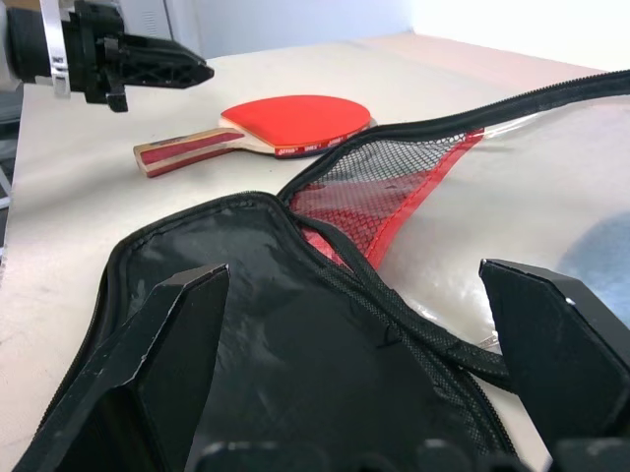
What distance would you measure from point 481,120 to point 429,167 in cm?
4.2

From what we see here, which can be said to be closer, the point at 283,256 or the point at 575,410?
the point at 575,410

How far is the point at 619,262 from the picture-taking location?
0.147 metres

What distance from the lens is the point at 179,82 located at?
1.052ft

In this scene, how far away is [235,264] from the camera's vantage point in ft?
0.747

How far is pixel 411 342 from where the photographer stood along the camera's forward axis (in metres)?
0.179

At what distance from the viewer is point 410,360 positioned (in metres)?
0.174

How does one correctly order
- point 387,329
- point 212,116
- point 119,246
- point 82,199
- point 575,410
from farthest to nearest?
1. point 212,116
2. point 82,199
3. point 119,246
4. point 387,329
5. point 575,410

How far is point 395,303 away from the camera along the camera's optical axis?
7.25 inches

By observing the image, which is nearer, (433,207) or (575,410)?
(575,410)

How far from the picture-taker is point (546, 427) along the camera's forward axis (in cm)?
7.4

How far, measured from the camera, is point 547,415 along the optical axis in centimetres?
7.4

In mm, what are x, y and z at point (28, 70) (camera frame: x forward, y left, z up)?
(261, 194, 114)

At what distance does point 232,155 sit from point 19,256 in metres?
0.184

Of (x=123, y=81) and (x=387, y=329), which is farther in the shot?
(x=123, y=81)

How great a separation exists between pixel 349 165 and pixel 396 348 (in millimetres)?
160

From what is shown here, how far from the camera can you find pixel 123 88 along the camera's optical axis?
29.1 cm

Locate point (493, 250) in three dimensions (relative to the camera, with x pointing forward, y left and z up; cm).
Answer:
(19.1, -9.0, -0.7)

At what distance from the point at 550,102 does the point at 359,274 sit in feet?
0.466

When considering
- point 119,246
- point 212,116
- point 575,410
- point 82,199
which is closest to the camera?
point 575,410

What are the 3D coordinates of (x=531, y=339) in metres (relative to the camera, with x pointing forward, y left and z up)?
(0.079, -0.045, -0.021)

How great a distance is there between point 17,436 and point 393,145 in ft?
0.868

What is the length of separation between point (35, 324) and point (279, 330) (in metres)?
0.130
